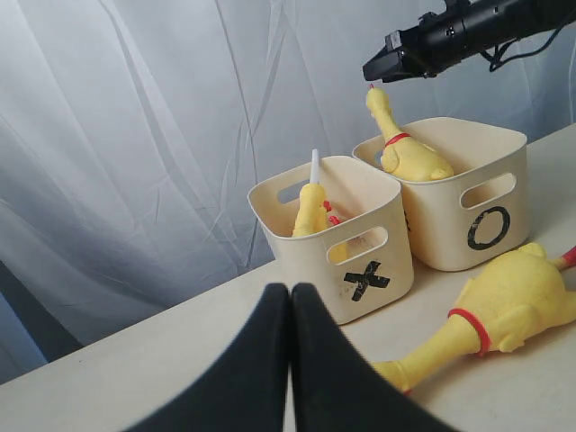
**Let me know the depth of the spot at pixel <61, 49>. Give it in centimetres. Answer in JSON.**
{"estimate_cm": 72}

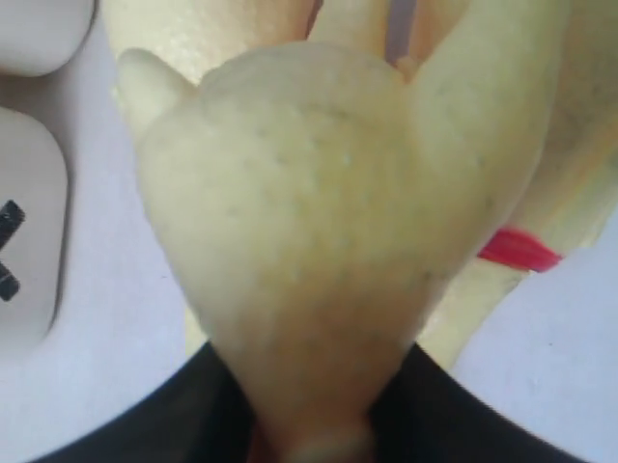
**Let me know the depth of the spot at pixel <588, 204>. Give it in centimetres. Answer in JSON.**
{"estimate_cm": 14}

